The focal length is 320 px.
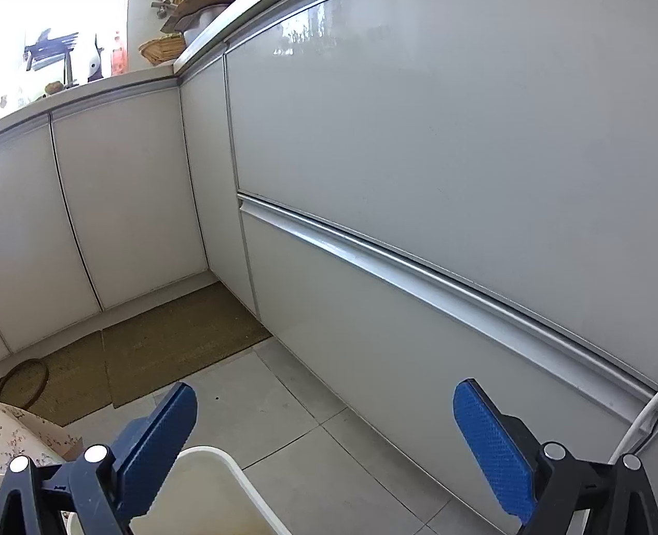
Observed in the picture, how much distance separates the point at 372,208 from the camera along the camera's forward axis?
1.110ft

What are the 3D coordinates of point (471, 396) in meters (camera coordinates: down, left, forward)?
(0.040, -0.046, 0.089)

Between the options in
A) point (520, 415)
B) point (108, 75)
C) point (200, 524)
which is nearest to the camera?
point (520, 415)

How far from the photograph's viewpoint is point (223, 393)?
26.47 inches

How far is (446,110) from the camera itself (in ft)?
0.74

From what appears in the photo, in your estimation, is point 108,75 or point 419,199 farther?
point 108,75

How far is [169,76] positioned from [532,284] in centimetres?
98.1

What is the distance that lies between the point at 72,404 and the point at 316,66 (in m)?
0.94

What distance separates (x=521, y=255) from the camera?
216mm

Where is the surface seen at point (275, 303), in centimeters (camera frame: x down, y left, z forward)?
(7.3, 10.9, 64.8)

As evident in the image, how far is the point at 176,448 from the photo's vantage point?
78 millimetres

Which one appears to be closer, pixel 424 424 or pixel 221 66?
pixel 424 424

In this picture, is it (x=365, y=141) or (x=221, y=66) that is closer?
(x=365, y=141)

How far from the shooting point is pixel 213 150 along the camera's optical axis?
0.67 metres

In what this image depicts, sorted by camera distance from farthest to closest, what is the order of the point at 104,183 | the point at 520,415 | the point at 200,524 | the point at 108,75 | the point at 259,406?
1. the point at 108,75
2. the point at 104,183
3. the point at 259,406
4. the point at 200,524
5. the point at 520,415

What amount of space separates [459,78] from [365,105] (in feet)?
0.36

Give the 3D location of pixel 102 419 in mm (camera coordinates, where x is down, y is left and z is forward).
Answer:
(355, 554, 568)

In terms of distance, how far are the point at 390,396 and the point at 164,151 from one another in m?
0.87

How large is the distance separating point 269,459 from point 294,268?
36.3cm

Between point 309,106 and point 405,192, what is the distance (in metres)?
0.17

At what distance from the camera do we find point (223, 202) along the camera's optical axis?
0.72 meters

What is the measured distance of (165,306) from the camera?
3.263ft

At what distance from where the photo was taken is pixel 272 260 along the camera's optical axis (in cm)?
58.8
